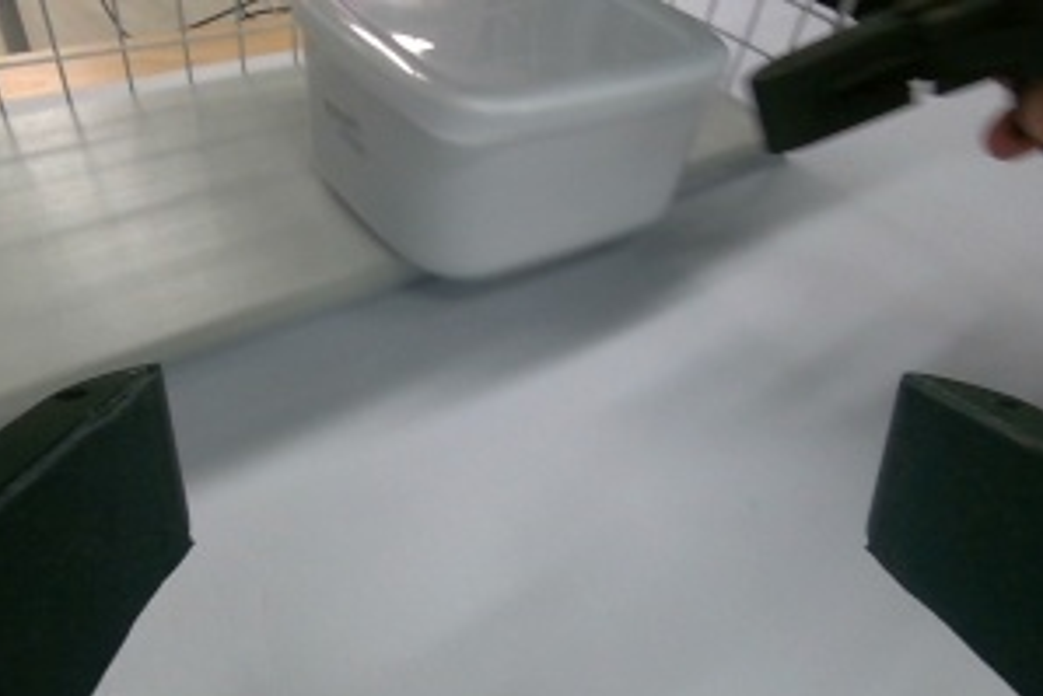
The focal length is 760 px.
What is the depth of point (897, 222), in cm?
34.6
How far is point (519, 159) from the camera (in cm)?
22.2
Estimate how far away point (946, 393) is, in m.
0.09
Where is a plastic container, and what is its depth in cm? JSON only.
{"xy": [509, 110], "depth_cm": 20.6}
